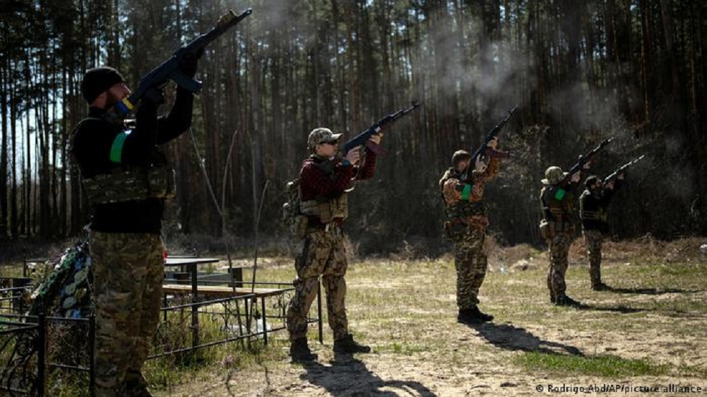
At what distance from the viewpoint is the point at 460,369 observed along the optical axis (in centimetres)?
568

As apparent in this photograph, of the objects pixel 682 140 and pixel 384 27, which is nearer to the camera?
pixel 682 140

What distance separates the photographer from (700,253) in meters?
15.7

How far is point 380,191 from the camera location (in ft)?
95.8

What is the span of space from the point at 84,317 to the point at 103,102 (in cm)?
226

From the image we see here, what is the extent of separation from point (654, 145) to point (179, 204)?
22.0 meters

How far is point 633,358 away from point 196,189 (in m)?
29.2

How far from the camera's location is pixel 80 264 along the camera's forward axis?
19.2ft

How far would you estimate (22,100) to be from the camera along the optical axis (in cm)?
2792

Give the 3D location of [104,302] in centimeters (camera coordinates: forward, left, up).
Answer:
(405, 169, -71)

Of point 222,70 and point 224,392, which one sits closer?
point 224,392

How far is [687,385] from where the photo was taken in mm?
4789

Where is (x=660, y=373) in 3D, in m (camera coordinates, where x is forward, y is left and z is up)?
(5.27, -2.72, -1.55)

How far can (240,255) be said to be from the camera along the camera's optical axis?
78.3 feet

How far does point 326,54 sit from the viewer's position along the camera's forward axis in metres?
32.8

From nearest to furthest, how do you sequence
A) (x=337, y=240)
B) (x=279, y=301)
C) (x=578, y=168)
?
(x=337, y=240) → (x=279, y=301) → (x=578, y=168)

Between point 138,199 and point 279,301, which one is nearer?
point 138,199

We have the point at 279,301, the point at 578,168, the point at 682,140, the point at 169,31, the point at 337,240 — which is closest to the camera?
the point at 337,240

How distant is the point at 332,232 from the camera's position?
21.4 ft

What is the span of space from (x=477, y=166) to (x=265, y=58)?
88.3ft

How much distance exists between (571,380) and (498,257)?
13851mm

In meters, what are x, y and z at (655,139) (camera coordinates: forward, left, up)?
(21.30, -10.82, 2.12)

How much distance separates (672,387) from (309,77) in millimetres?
31566
